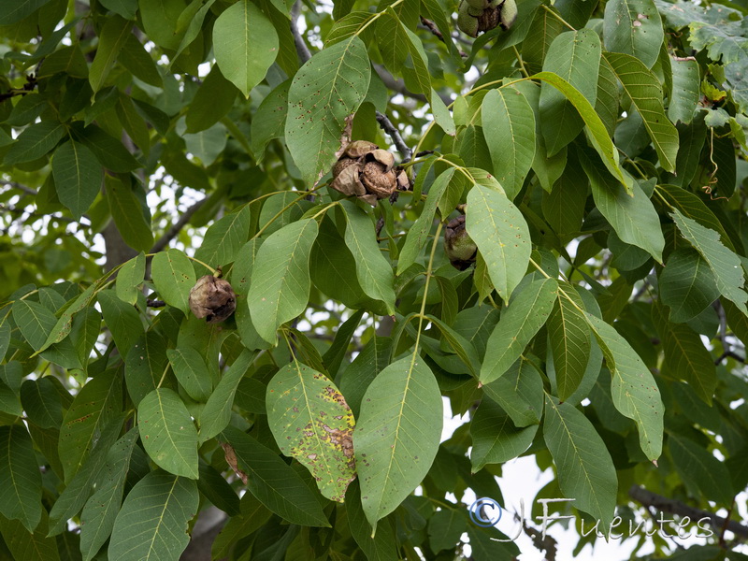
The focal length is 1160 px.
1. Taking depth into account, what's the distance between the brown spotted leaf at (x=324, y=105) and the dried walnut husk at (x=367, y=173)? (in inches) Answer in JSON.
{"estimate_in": 2.8}
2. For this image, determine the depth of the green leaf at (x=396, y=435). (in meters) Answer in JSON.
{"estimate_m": 0.888}
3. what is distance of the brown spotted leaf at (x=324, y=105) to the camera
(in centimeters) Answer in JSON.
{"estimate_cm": 99.3}
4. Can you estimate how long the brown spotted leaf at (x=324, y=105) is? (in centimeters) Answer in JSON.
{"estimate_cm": 12.8}
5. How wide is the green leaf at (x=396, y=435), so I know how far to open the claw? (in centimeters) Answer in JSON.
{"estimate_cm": 6.4}
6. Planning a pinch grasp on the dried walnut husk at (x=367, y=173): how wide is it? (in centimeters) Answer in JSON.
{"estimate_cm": 4.9}
